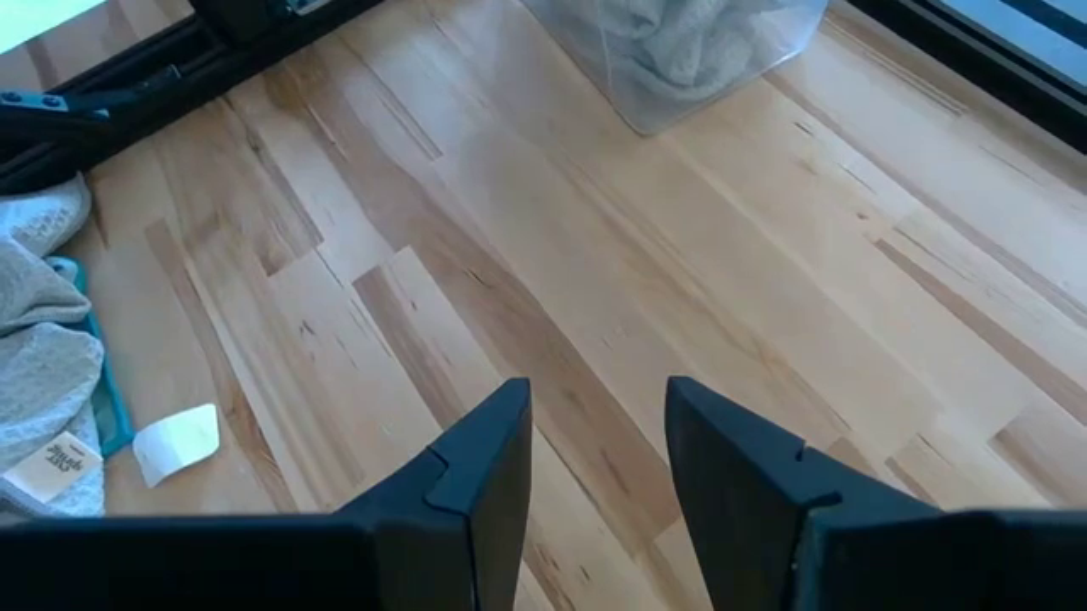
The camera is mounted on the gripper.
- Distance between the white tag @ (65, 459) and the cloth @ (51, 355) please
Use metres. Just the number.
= 0.061
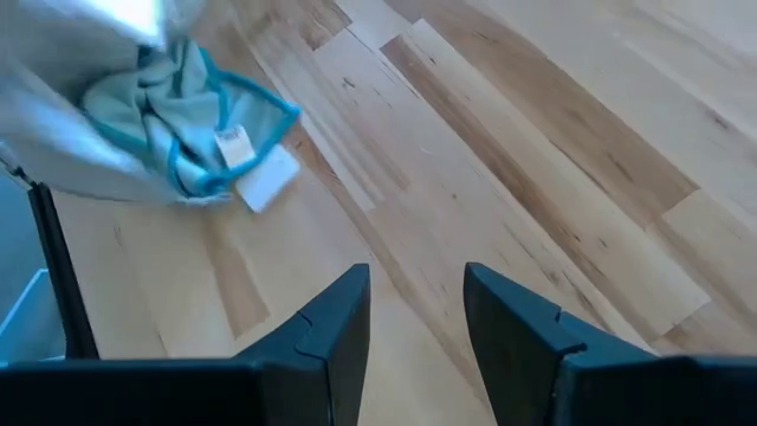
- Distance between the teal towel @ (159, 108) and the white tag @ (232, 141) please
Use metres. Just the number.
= 0.062
